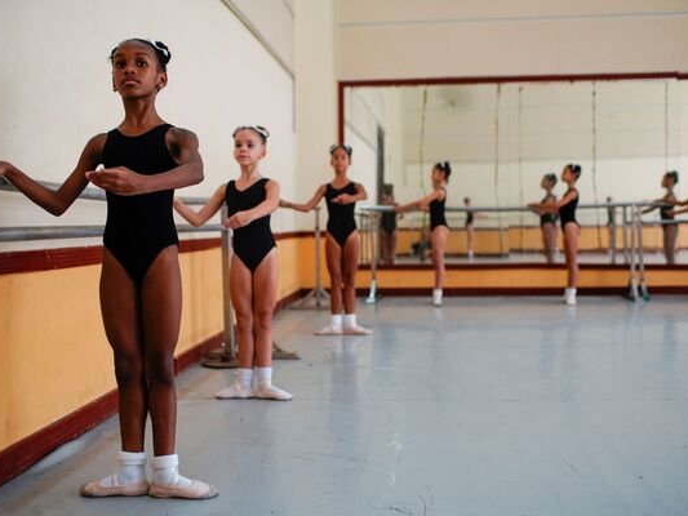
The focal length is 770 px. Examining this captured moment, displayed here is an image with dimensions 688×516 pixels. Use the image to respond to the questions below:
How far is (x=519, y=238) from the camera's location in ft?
34.5

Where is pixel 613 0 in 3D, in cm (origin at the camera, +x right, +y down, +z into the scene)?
(310, -295, 876)

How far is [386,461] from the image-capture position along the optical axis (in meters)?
2.59

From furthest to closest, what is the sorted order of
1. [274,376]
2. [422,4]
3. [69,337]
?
[422,4] → [274,376] → [69,337]

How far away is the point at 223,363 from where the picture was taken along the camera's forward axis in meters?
4.41

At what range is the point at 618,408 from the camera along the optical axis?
3294 mm

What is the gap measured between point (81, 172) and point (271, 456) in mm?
1159

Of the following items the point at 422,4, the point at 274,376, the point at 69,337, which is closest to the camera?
the point at 69,337

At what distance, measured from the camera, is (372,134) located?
9.40m

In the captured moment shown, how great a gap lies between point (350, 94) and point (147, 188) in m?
7.25

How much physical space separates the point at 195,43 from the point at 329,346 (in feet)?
6.88

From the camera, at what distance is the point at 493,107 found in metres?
9.53

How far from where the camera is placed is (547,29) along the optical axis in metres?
8.79

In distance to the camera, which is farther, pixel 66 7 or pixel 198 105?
pixel 198 105

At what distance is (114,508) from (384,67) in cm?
743

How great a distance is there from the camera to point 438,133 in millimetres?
9759

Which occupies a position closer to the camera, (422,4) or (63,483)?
(63,483)

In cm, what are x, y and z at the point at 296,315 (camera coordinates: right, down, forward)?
(-43, 51, 685)

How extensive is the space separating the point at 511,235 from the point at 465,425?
25.3 ft

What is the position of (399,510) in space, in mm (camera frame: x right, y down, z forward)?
(155, 705, 2138)

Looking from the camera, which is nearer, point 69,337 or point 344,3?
point 69,337

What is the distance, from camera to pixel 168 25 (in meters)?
4.16

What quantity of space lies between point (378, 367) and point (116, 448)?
1831 mm
